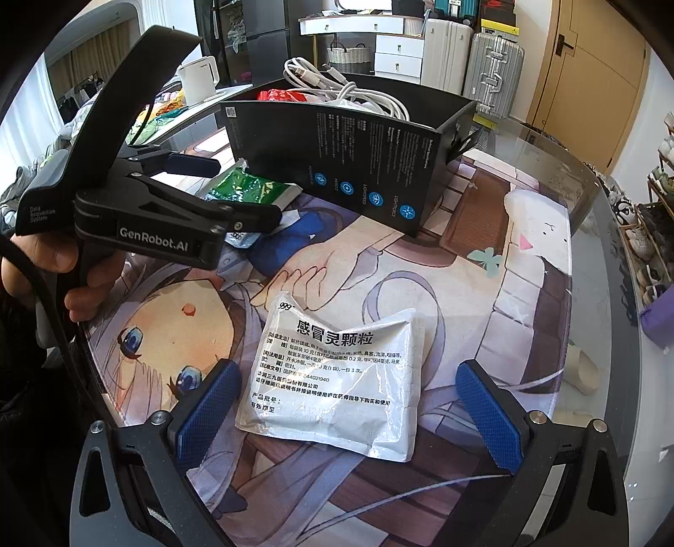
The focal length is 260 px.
The Euclidean distance from the green sachet @ 248,187 to the printed mat @ 463,295 measures 15.7 cm.
In the real scene, the spot at pixel 174,338 and the spot at pixel 364,355 are separated by 10.4 cm, point to point.
The z-distance from the camera to the white sachet @ 337,370 is 10.8 cm.
Straight-line distance, the spot at pixel 436,144 to the white sachet @ 337,370: 11.3 cm.
The spot at pixel 436,144 is at a depth of 10.2 cm.
For the spot at pixel 143,310 versus the green sachet @ 248,187, the deeper object is the green sachet @ 248,187.
Depth-wise, of the spot at pixel 174,338 and the spot at pixel 409,224, the nearer is the spot at pixel 174,338.
